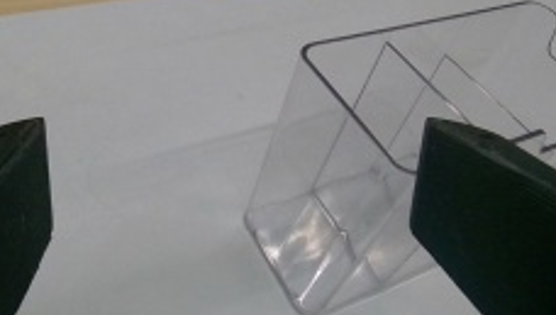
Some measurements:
### Please estimate how far the spot at pixel (x=401, y=179) lies from the spot at pixel (x=262, y=72). Use millimeters.
183 millimetres

### Tell me how far into the scene the spot at pixel (x=340, y=89) sits, measured from the camera. Use millimeters.
209 millimetres

### Distance between the spot at pixel (x=149, y=98) and the spot at pixel (x=123, y=262) please
Use millimeters.
104 millimetres

### In three-dimensional space, how far apart are the spot at pixel (x=223, y=137) and the spot at pixel (x=340, y=89) in millimeters?
98 millimetres

